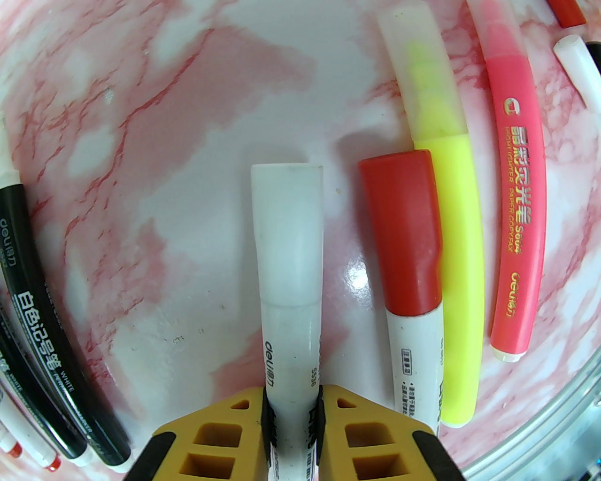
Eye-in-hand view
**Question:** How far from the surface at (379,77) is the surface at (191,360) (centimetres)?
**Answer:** 9.6

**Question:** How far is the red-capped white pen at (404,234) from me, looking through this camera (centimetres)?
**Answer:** 6.8

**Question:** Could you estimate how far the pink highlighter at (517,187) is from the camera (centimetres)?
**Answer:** 7.1

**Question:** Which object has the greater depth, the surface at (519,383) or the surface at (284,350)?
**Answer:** surface at (519,383)

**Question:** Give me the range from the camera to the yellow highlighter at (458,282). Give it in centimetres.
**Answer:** 7.2

